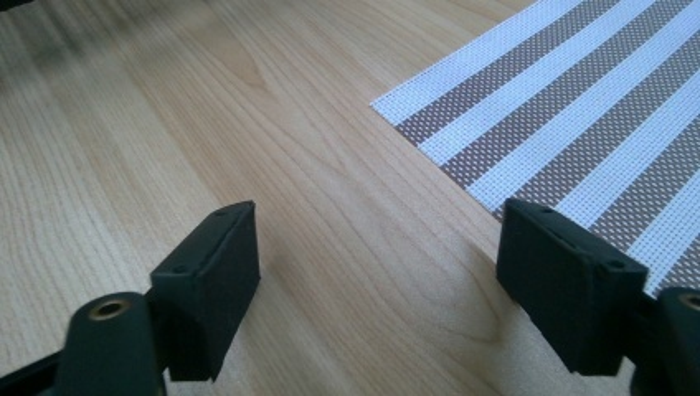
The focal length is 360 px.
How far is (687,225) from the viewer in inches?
4.37

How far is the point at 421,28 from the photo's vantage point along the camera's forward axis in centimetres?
15.9

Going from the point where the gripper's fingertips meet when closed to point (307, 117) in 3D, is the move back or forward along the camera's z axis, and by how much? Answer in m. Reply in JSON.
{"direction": "forward", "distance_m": 0.020}

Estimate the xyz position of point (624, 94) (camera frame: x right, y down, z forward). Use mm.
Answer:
(107, -40, 139)

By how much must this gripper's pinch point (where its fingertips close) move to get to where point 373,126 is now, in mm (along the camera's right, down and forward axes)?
(0, -33, 18)

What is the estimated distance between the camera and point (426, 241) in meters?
0.108

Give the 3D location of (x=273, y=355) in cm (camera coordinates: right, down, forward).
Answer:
(-2.0, 4.1, 9.2)

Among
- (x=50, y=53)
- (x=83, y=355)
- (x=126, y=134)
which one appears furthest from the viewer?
(x=50, y=53)

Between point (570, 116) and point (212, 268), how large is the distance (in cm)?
13.5

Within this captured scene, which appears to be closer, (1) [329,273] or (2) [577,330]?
(2) [577,330]

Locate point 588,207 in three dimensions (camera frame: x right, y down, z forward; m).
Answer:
(0.077, 0.003, 0.114)

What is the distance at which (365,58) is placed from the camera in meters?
0.149

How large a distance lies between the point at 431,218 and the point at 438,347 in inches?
1.48

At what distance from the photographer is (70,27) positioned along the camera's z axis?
0.159m

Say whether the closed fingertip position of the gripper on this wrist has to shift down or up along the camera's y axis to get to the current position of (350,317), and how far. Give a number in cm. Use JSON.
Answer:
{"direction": "down", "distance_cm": 2.6}

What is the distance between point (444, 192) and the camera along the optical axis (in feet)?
0.384

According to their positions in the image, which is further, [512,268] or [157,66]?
[157,66]

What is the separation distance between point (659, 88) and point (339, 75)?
12.7 centimetres

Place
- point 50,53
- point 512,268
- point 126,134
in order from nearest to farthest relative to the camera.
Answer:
point 512,268 → point 126,134 → point 50,53

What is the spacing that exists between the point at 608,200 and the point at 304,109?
108 millimetres

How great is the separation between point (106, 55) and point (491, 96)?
0.159 meters

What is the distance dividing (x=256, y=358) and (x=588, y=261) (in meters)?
0.078

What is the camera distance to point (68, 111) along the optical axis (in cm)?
13.4

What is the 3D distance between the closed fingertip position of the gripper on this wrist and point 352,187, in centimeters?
1.4

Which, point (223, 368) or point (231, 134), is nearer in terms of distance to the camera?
point (223, 368)

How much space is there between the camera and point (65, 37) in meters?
0.155

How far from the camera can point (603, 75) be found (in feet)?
0.474
